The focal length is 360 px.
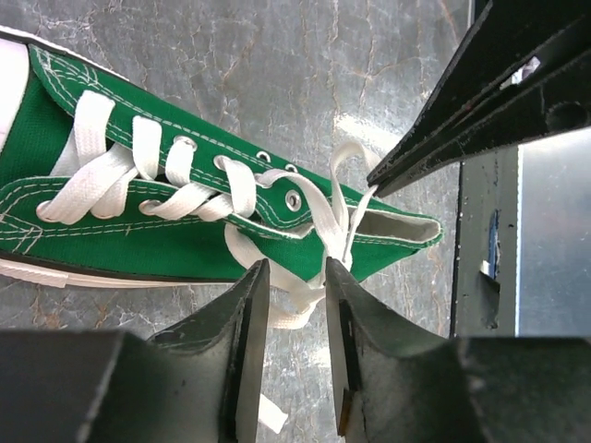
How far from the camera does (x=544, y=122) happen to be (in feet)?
0.310

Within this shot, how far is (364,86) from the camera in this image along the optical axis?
0.289 m

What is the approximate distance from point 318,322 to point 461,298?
6.99 inches

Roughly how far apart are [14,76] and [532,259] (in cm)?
50.9

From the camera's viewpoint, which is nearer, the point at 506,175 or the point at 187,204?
the point at 187,204

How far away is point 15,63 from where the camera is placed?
4.87 inches

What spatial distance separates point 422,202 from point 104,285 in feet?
0.854

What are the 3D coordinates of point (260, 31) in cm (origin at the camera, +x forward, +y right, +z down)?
(23.4, -2.6, -12.5)

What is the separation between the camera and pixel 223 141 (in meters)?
0.169

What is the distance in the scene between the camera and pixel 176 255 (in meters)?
0.163

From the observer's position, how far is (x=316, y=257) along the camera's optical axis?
18.6 cm

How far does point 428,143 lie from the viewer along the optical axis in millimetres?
123

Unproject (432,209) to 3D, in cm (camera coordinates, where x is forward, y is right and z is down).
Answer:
(33.2, 12.1, -1.3)

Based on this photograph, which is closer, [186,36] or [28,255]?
[28,255]

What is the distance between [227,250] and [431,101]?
0.109 meters

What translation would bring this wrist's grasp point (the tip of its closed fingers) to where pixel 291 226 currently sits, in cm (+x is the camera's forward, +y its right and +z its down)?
(1.2, -0.2, -1.7)

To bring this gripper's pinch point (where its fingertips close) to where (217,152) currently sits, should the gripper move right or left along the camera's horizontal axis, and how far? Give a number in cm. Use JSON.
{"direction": "left", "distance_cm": 3.4}

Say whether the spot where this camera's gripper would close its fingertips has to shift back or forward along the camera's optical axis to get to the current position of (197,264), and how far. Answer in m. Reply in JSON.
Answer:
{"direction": "forward", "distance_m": 0.019}

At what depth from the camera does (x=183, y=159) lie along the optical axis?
139mm

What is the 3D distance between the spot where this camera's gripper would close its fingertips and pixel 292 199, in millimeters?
32

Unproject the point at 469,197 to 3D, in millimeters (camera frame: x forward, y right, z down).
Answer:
(370, 173, -26)

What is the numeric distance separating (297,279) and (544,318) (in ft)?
1.432

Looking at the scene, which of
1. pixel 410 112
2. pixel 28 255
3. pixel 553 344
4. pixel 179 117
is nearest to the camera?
pixel 553 344

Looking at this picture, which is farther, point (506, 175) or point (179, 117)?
point (506, 175)

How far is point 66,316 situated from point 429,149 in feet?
0.557

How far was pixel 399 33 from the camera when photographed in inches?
12.61

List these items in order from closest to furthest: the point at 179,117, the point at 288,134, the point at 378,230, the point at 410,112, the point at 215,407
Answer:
the point at 215,407 < the point at 179,117 < the point at 378,230 < the point at 288,134 < the point at 410,112
